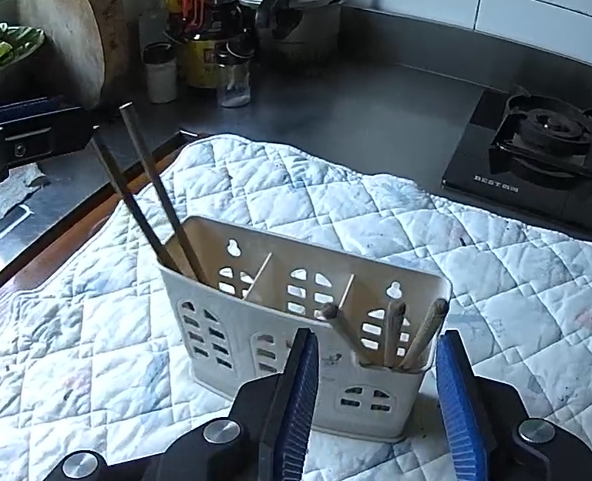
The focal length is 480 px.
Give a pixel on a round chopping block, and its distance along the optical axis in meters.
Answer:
(73, 28), 0.693 meters

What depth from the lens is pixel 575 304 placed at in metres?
0.452

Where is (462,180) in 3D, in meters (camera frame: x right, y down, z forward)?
(0.249, -0.090, 0.679)

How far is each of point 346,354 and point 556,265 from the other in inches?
13.63

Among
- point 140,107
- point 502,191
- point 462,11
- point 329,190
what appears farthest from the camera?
point 462,11

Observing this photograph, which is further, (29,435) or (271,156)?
(271,156)

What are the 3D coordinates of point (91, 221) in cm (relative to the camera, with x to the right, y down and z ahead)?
(-27.2, -2.3, 58.6)

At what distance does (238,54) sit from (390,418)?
67.2cm

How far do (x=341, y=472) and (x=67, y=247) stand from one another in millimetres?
415

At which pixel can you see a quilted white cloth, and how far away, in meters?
(527,356), 0.411 meters

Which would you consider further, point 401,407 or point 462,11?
point 462,11

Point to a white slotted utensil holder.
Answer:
(297, 317)

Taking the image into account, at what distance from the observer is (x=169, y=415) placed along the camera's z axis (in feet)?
1.226

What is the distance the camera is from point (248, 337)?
311mm

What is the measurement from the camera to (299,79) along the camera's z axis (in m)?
0.950

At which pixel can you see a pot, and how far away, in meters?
[297, 17], 0.865 meters

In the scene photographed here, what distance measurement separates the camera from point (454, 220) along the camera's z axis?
0.564m

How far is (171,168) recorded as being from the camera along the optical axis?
663 millimetres

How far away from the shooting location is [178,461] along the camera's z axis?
79 mm

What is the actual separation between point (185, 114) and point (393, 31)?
51.6 centimetres

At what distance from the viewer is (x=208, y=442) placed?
0.274 feet
